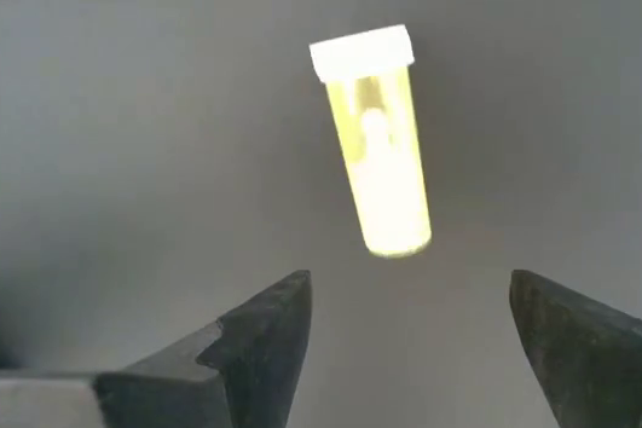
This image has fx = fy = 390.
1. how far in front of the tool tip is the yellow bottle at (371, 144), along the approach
18 mm
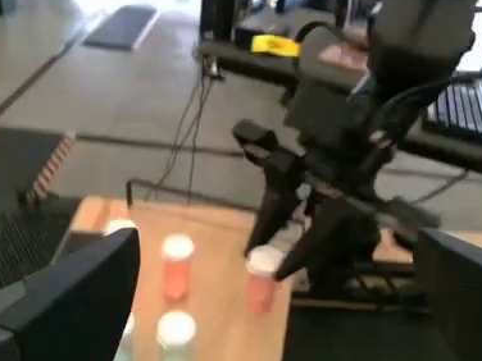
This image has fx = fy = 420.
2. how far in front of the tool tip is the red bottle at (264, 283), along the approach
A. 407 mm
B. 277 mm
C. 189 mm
C
